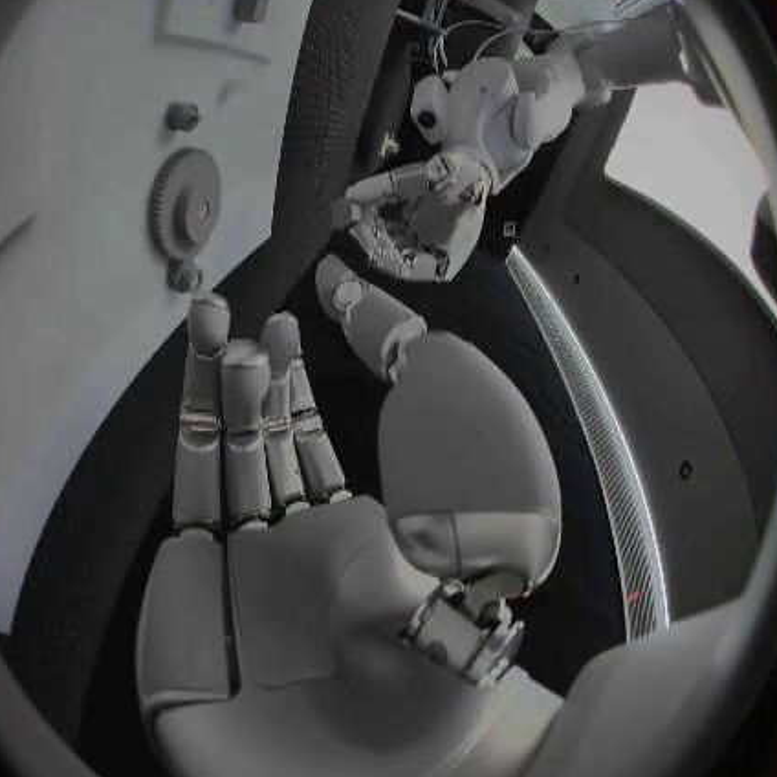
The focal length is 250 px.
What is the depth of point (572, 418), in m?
1.167
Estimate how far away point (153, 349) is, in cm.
14.8
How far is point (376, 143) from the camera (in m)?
1.033
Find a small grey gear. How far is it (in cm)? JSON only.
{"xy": [186, 191], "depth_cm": 11.5}
